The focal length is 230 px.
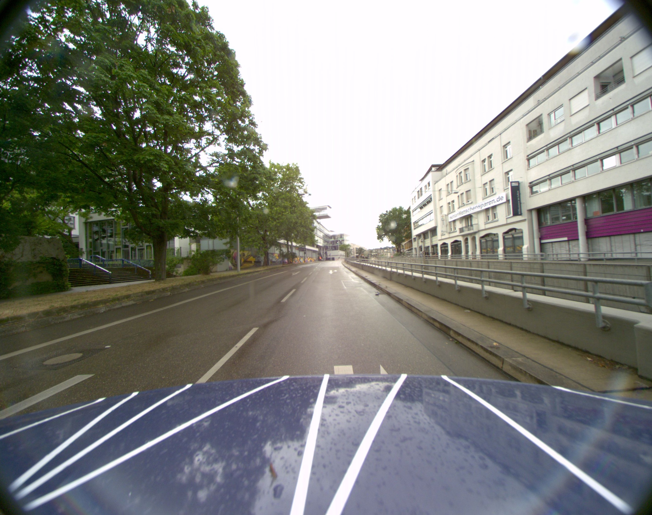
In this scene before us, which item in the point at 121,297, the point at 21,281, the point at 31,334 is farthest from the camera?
the point at 21,281

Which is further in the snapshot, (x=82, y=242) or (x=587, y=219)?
(x=82, y=242)

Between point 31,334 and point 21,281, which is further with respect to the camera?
point 21,281

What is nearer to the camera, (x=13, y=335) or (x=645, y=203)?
(x=13, y=335)

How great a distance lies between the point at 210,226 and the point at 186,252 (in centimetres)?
1985

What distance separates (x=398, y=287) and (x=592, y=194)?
23.0 m

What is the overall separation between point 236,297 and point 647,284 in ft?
51.2

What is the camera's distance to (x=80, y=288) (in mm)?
16472

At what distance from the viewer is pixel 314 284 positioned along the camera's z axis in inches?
540

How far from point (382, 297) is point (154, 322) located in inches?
296

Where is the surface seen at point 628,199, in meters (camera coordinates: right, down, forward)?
(23.82, -4.80, 18.11)

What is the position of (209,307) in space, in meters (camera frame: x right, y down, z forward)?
(-4.32, 1.73, 8.40)

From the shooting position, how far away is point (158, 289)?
38.1ft

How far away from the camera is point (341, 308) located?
7.38 meters

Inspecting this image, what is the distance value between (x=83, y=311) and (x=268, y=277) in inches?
482

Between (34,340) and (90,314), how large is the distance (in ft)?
7.01

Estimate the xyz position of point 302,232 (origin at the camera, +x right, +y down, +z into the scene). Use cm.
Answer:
(-432, -474, 3980)

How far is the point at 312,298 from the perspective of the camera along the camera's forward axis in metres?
9.18

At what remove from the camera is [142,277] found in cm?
2254

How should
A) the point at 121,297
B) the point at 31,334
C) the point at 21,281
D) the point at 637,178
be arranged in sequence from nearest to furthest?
the point at 31,334
the point at 121,297
the point at 21,281
the point at 637,178

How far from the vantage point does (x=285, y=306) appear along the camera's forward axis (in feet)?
26.0

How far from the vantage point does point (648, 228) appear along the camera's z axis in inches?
658

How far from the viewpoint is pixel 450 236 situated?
42.0 meters
